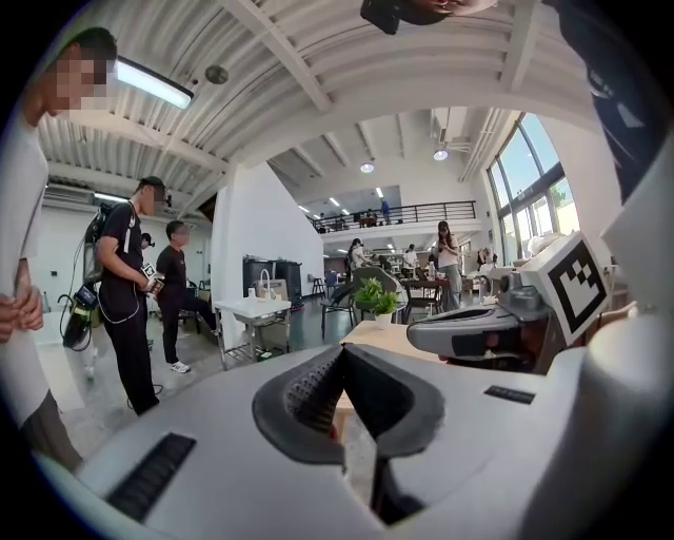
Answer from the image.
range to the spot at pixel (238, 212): 186.6 centimeters
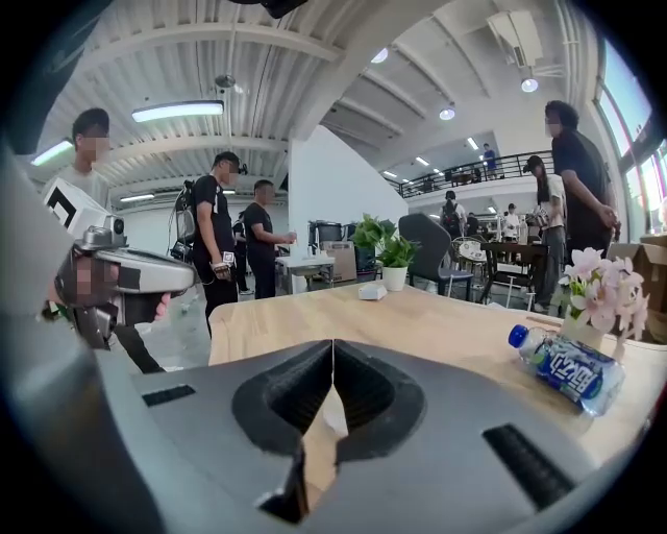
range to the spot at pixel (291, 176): 211.5 centimeters
